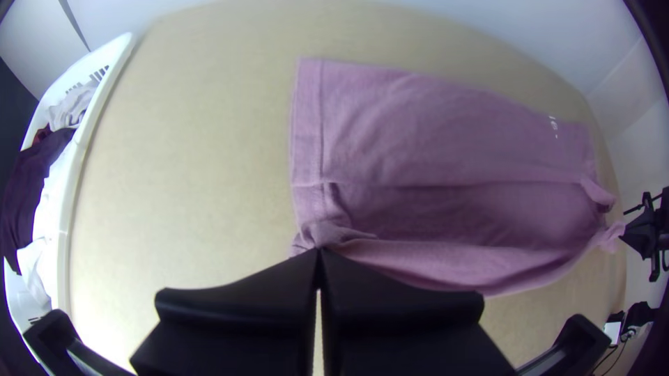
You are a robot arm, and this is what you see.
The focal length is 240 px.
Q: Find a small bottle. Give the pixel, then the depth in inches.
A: I'd need a view that shows the small bottle, and this one doesn't.
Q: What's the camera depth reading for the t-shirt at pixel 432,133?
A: 8.4 inches.
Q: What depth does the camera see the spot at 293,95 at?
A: 8.6 inches.
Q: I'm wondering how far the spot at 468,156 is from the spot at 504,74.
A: 9.4 inches.
